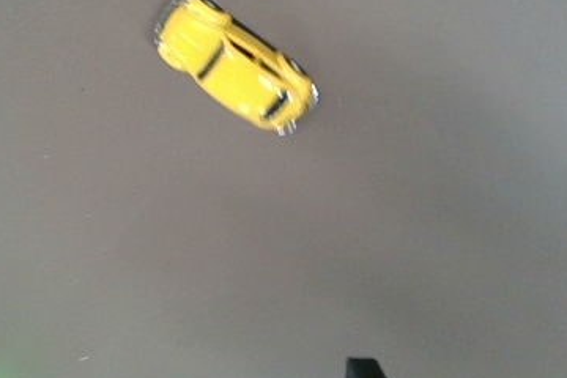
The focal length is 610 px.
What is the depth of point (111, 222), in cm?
47.6
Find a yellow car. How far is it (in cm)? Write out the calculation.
Position in the image: (251, 76)
Edge pixels: (212, 95), (256, 35)
Span in pixels = √((256 - 212)² + (95 - 35)²) = 74 px
Physical span ≈ 4.8 cm
Depth = focal length · physical span / span in pixels = 610 · 4.8 / 74 = 39.6 cm
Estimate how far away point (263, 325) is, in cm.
49.5
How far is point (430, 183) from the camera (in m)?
0.418
